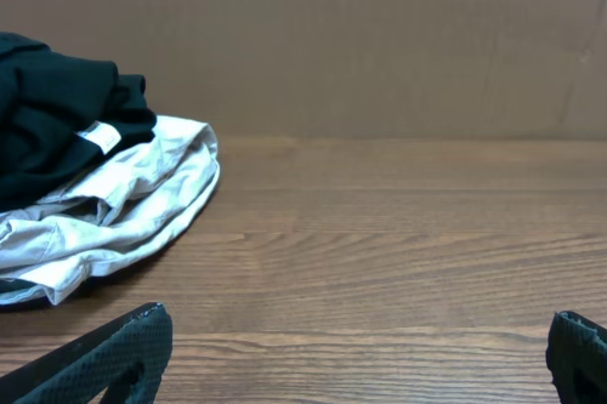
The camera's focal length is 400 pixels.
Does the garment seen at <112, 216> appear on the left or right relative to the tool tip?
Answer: That's left.
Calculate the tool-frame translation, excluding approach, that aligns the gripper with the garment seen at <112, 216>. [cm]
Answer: To line the gripper up with the garment seen at <112, 216> in its own frame, it should move 20.2 centimeters to the left and 8.9 centimeters down.
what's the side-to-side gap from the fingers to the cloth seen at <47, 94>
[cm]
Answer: Best guess: 24.1 centimeters to the left.
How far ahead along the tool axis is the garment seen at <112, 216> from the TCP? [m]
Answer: 0.201 meters forward.
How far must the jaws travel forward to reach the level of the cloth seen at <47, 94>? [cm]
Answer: 22.8 centimeters in the pointing direction.
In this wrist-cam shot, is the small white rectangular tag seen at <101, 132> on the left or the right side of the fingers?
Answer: Looks like left.
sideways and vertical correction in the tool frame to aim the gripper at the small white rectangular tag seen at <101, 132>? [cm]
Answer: It's 22.3 centimeters to the left and 3.4 centimeters down in the gripper's frame.
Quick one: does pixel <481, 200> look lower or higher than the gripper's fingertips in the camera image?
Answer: Pixel <481, 200> is higher in the camera image.
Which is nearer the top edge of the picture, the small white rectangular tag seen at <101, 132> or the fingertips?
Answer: The small white rectangular tag seen at <101, 132> is closer to the top edge than the fingertips.
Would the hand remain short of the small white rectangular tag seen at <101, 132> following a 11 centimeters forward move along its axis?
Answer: yes
